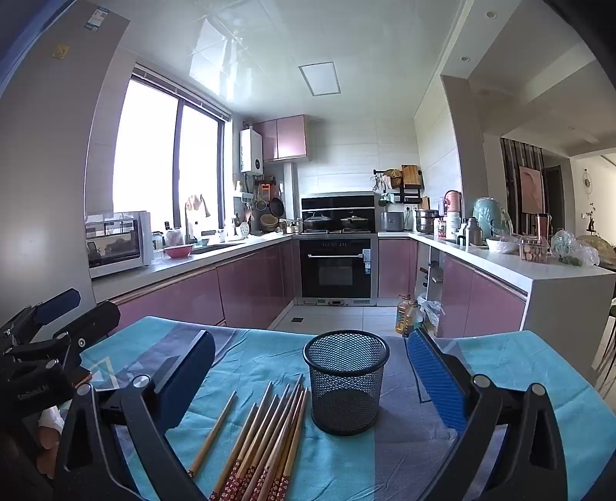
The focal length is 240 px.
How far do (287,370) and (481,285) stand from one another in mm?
830

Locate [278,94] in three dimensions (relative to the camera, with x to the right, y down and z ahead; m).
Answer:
(-0.314, -1.797, 1.972)

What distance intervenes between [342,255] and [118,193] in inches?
83.86

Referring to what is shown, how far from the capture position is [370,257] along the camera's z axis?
2414mm

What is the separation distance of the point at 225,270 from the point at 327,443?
4.080ft

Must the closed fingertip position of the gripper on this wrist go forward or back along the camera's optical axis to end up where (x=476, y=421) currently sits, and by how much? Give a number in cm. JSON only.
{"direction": "back", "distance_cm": 8.4}

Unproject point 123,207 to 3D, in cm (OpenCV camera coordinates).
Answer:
(-122.8, -39.4, 117.6)

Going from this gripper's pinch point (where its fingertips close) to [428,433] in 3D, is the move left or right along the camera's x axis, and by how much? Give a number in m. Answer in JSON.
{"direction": "right", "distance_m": 0.135}

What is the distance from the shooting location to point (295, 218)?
9.912 feet

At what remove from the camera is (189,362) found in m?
0.081

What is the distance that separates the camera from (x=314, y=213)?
2.829 meters

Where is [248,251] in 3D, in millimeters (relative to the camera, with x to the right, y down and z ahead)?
(-424, -107, 1629)

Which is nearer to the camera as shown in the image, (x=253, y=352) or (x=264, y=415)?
(x=264, y=415)

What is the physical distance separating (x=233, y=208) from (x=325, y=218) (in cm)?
104.4

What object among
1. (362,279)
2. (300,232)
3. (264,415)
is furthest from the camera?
(300,232)

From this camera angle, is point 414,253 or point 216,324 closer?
point 216,324

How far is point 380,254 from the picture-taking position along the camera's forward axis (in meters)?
2.384

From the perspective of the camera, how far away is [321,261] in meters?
2.552

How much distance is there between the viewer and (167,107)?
1415 mm

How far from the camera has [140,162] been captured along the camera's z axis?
4.186ft

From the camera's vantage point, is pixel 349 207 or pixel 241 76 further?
pixel 349 207

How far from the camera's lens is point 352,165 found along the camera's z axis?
9.210 ft

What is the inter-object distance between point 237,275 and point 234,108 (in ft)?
6.708

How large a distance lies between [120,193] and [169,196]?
518mm

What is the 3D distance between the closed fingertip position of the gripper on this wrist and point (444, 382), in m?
0.077

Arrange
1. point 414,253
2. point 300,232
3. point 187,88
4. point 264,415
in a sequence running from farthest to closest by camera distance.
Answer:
point 300,232
point 414,253
point 187,88
point 264,415

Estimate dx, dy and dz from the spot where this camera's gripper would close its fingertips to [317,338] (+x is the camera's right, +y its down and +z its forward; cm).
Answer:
(0.9, 4.7, 13.9)
